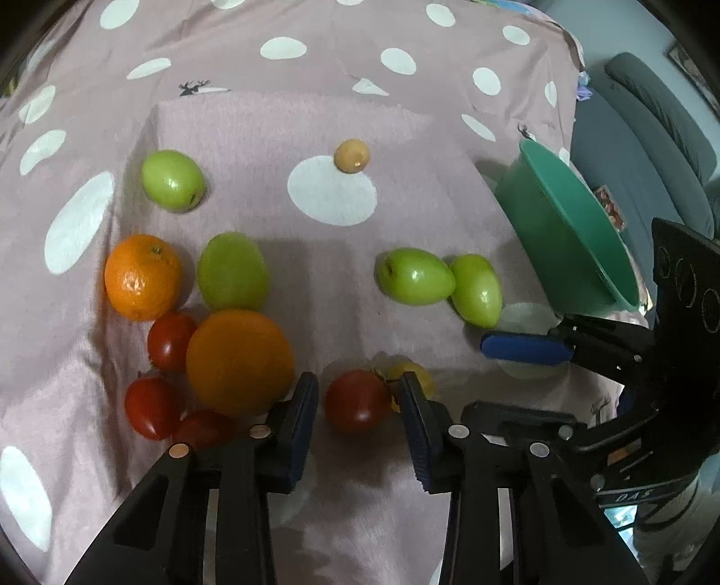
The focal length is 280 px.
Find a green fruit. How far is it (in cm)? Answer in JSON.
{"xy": [411, 275], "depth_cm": 14.8}
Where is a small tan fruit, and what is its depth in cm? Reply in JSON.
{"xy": [353, 153], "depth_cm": 18.9}
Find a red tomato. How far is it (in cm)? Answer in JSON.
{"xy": [153, 411], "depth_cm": 8.5}
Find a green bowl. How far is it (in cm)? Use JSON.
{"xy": [573, 246], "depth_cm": 15.3}
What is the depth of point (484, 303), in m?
0.160
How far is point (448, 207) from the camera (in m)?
0.203
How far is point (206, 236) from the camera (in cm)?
14.6
